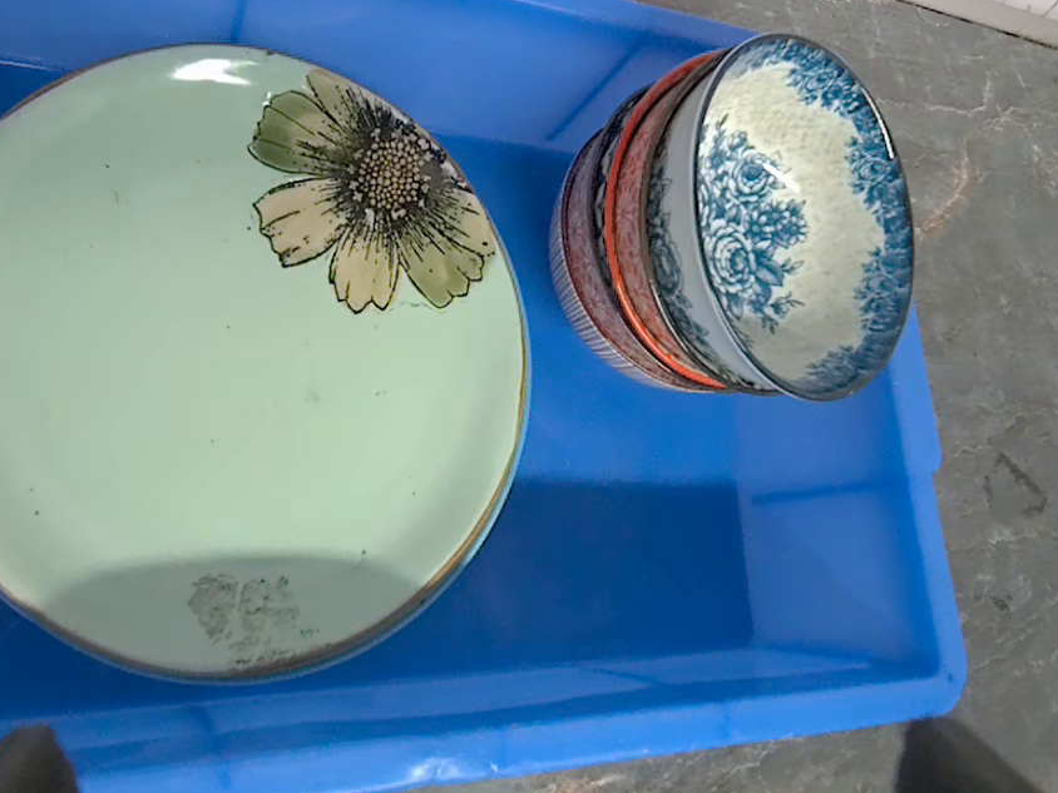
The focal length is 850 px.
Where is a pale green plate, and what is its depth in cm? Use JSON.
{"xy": [213, 326], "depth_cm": 29.2}
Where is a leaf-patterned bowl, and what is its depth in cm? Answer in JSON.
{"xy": [781, 201], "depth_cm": 34.1}
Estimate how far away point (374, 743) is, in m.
0.218
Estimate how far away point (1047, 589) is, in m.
0.466
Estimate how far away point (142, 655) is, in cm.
24.5
